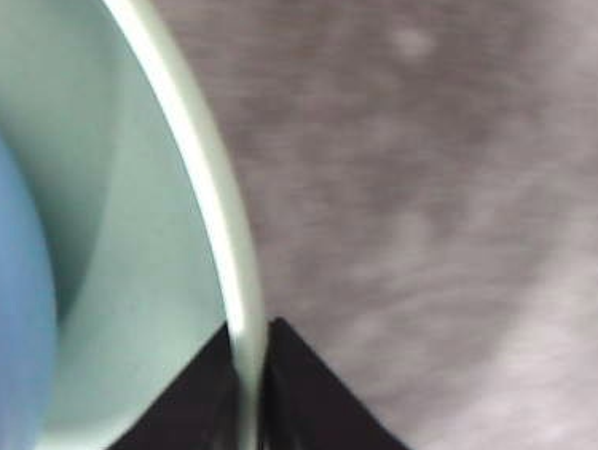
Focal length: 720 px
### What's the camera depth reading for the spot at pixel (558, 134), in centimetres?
14.4 cm.

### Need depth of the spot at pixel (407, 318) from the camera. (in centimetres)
16.2 cm.

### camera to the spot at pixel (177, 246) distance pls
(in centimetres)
13.8 cm.

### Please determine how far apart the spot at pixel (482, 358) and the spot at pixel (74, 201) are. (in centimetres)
9.1 cm.

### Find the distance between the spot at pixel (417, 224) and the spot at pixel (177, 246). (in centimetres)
5.3 cm.

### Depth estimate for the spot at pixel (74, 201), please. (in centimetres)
14.9 cm.

